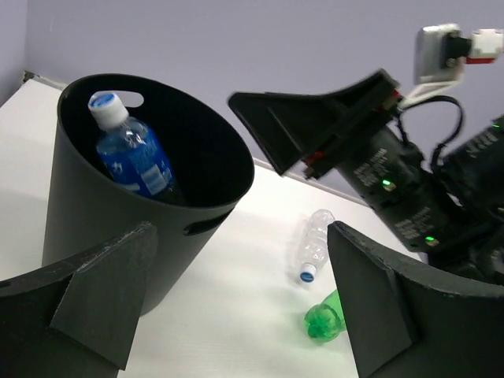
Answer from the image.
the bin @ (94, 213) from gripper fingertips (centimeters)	16.1
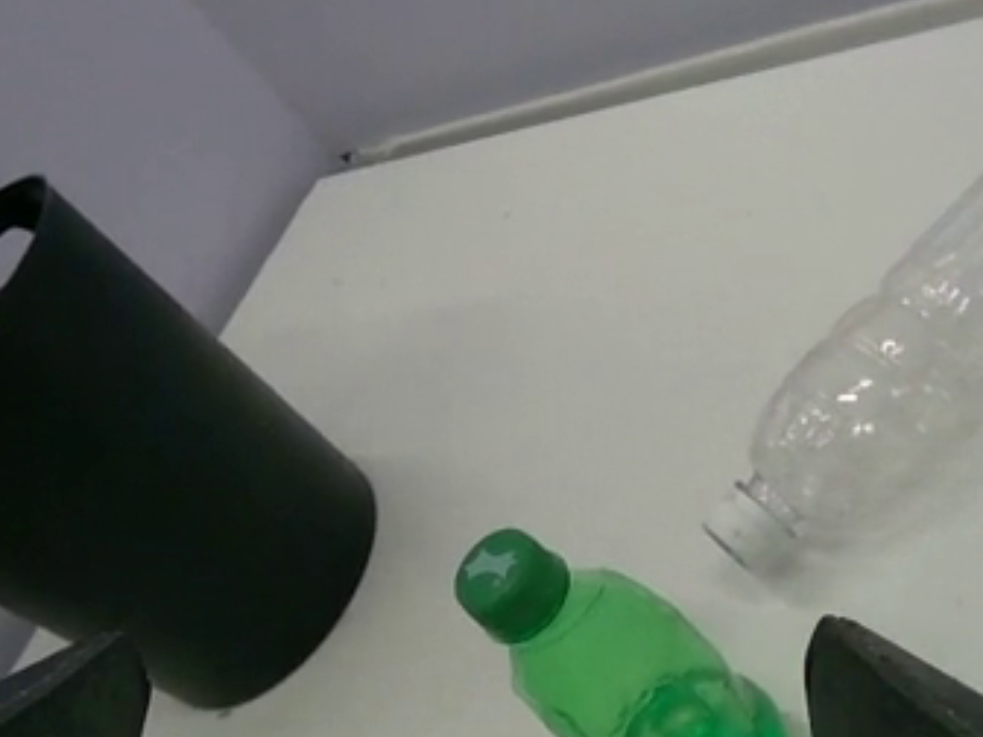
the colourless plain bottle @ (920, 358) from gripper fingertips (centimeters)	33.8
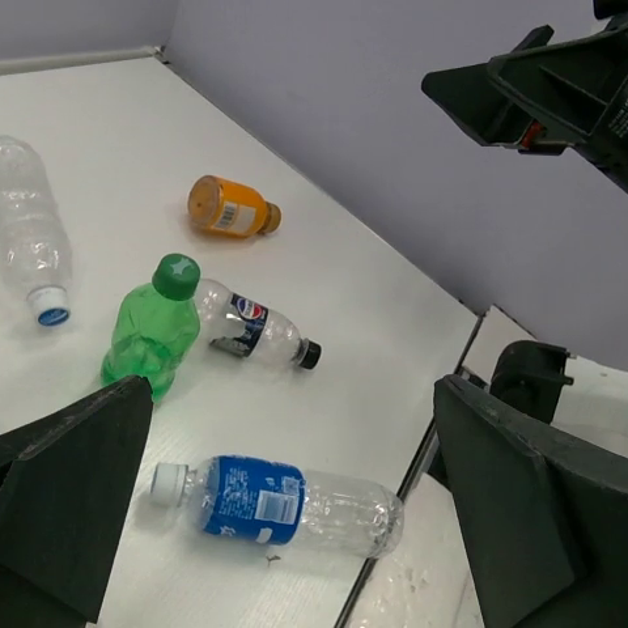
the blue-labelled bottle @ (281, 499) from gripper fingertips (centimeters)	27.3
